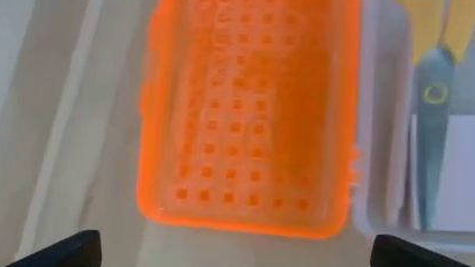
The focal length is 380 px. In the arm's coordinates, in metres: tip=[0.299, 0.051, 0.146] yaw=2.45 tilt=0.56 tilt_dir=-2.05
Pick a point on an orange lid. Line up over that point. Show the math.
Orange lid: at (250, 93)
Going straight down, the gripper lands at: (248, 259)
Error right in the picture ≈ 0.005 m
Error up in the picture ≈ 0.120 m
Picture right, in the arm's axes = (cos(yaw), sin(yaw)) = (cos(2.45), sin(2.45)) = (-0.770, 0.638)
Picture up, in the arm's axes = (-sin(yaw), cos(yaw)) = (-0.638, -0.770)
Move = error right × picture right + error up × picture up = 0.005 × (-0.770, 0.638) + 0.120 × (-0.638, -0.770) = (-0.080, -0.089) m
New position = tip + move = (0.299, 0.051) + (-0.080, -0.089) = (0.219, -0.038) m
Distance to move = √((-0.080)² + (-0.089)²) = 0.120 m
Lined up already (within 0.02 m)? 0.120 ≥ 0.02, so no
